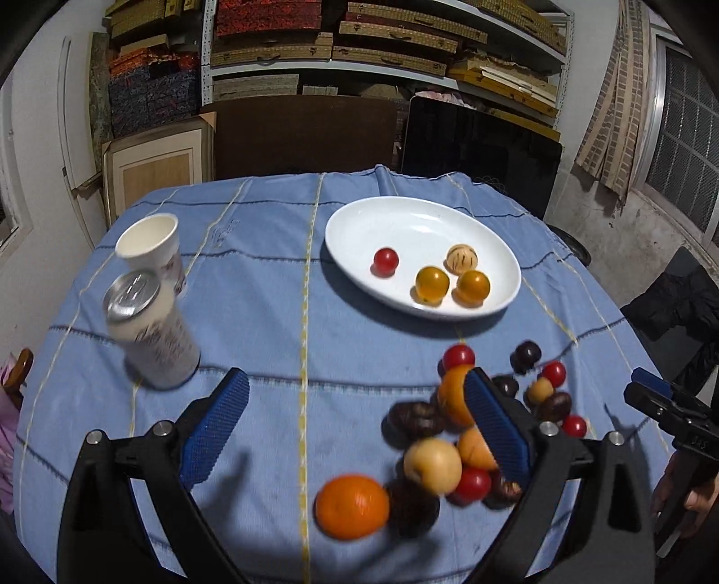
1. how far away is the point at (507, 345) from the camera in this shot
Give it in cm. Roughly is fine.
27 cm
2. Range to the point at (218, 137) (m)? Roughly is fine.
0.97 m
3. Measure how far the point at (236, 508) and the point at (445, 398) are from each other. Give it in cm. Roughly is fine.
17 cm
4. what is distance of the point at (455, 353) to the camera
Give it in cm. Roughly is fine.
22 cm
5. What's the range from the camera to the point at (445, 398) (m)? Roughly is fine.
0.19 m
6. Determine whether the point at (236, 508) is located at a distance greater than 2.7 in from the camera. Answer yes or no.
yes
